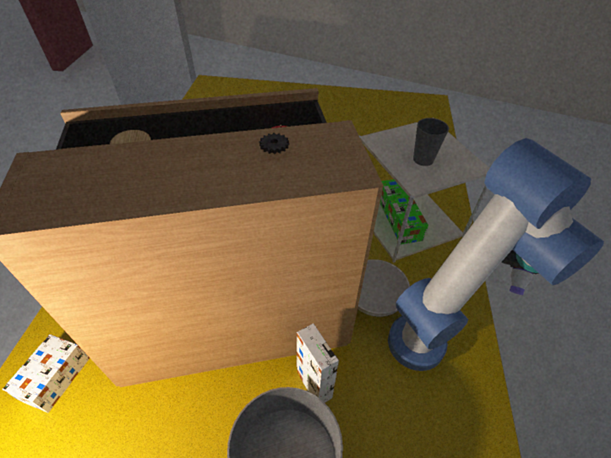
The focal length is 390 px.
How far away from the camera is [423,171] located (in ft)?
3.223

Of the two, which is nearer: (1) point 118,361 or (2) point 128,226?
(2) point 128,226

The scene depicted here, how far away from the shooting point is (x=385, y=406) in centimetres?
83.2

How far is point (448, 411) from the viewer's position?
82.5 cm

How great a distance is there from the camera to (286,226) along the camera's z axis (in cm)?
58.5

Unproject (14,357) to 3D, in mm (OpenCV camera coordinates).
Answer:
(-665, 294, 898)

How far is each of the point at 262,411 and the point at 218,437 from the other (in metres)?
0.105

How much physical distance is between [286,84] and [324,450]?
1484 millimetres

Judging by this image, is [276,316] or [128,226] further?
[276,316]

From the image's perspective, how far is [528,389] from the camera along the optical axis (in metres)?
1.481

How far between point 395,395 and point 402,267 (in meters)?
0.358

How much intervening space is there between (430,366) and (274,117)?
63.7cm

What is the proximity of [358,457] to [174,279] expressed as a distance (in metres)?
0.506

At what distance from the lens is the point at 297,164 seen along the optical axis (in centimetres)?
59.7

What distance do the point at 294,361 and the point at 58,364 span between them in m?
0.497

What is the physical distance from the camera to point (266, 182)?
0.568 metres

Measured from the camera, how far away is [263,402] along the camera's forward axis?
2.494ft

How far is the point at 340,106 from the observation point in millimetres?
1658

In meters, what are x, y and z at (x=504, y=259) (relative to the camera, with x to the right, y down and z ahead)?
(0.411, 0.063, 0.805)

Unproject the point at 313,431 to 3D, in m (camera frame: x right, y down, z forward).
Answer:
(0.015, 0.413, 0.794)
